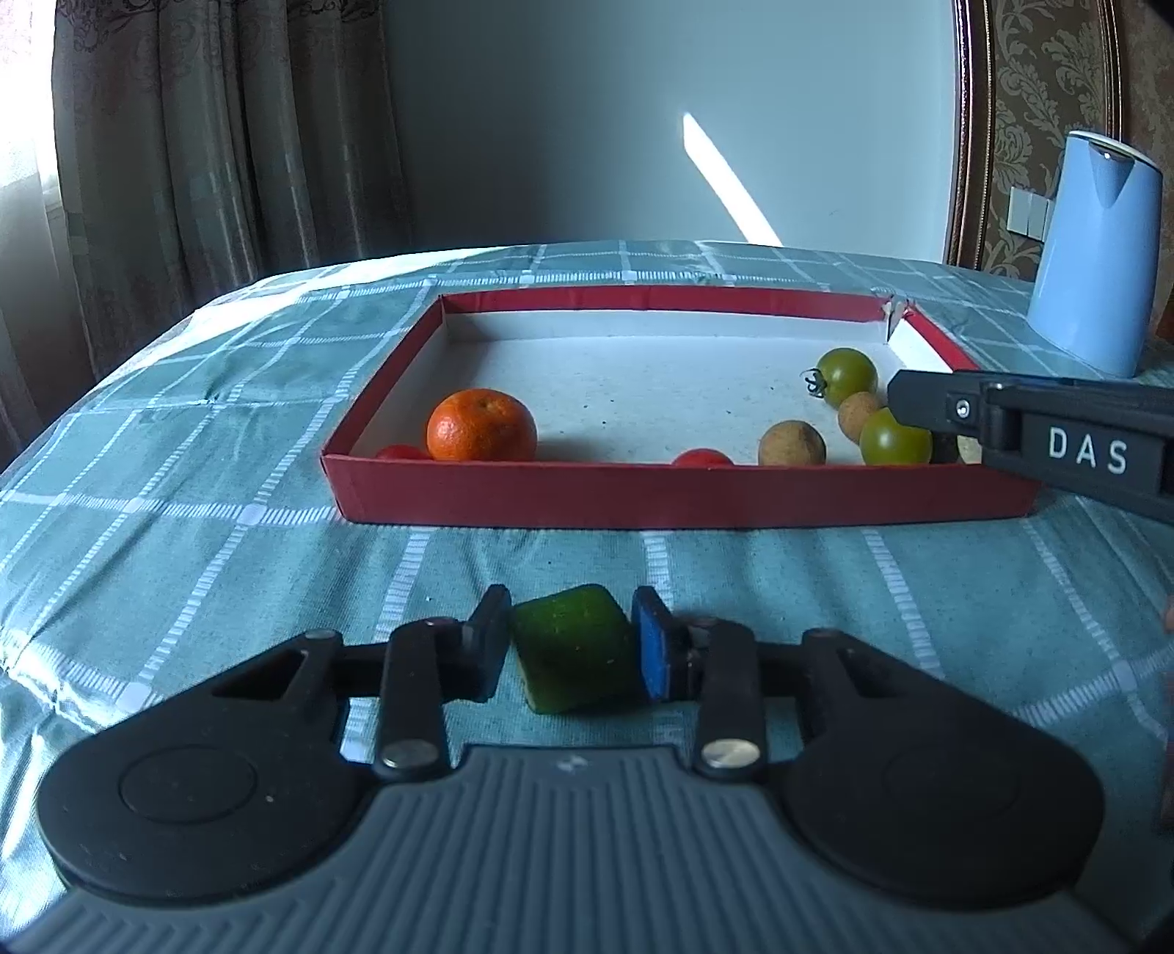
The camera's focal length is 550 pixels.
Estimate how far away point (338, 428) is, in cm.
20.9
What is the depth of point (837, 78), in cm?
76.2
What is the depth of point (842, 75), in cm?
75.4
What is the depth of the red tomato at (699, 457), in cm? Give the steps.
True size: about 2.0 cm
Opposite edges: (676, 457), (728, 457)
Size in the image = 728 - 676 = 52 px
Distance from the camera = focal length * true size / size in the image = 550 * 2.0 / 52 = 21.2 cm
